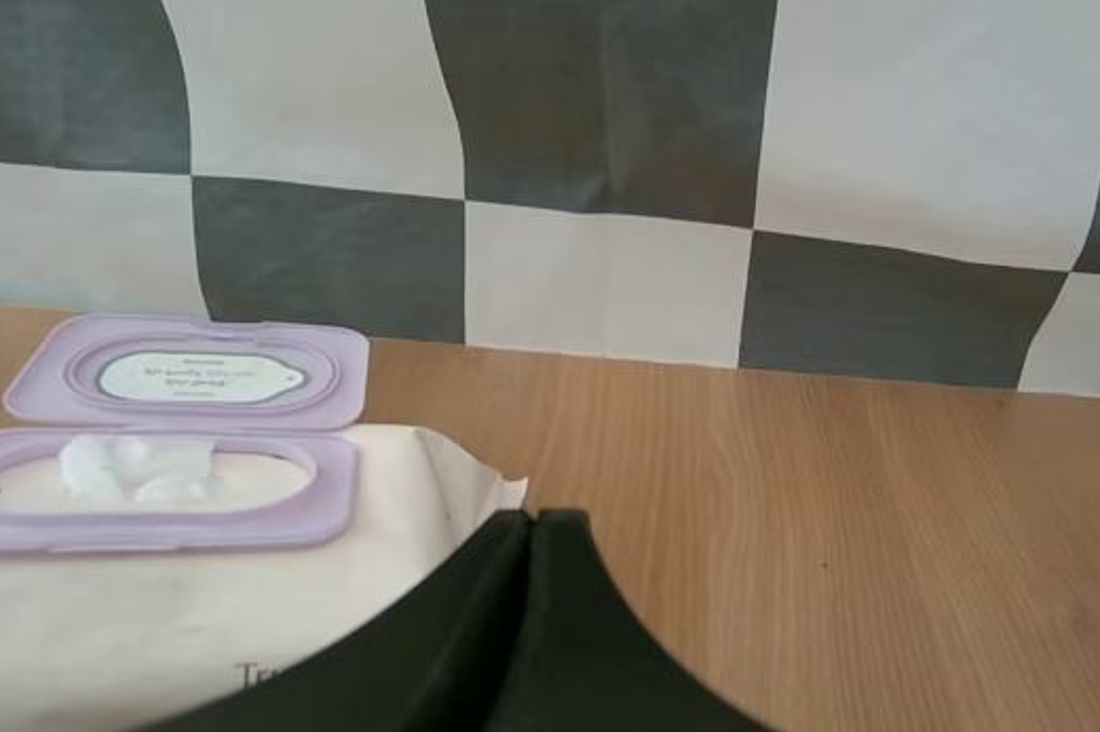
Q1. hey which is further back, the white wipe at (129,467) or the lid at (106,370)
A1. the lid

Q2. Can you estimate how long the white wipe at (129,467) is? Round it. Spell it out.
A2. four centimetres

